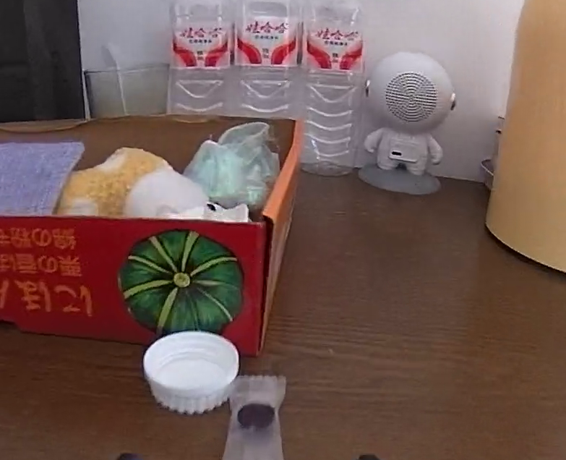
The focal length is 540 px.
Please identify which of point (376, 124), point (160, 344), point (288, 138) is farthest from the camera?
point (376, 124)

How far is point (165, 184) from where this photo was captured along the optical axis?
1.090 feet

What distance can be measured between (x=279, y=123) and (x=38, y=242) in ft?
0.786

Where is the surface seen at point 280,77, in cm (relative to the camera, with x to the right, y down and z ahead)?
(-0.1, -14.8, 50.3)

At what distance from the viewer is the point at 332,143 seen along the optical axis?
0.521m

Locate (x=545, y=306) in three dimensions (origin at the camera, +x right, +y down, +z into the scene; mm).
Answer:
(173, 43, 321)

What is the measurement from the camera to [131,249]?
23.4cm

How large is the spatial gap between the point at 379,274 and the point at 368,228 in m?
0.077

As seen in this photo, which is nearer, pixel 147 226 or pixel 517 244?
pixel 147 226

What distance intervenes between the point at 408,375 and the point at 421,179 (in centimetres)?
30.9

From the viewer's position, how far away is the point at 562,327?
29.9 cm

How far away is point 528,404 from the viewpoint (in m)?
0.232

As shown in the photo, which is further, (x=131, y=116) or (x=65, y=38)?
(x=65, y=38)

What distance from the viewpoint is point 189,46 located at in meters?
0.488

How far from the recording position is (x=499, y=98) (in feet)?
1.779

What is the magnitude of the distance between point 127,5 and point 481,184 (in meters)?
0.423

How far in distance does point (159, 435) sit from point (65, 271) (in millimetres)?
93

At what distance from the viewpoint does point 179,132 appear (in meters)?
0.432

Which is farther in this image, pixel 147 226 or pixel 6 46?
pixel 6 46

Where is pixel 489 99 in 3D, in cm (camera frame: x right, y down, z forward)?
(22.2, -14.9, 54.4)

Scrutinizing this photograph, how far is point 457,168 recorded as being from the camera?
1.883 ft

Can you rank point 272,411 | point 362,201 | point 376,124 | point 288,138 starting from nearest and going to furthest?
point 272,411 → point 288,138 → point 362,201 → point 376,124

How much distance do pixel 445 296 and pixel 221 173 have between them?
169 millimetres
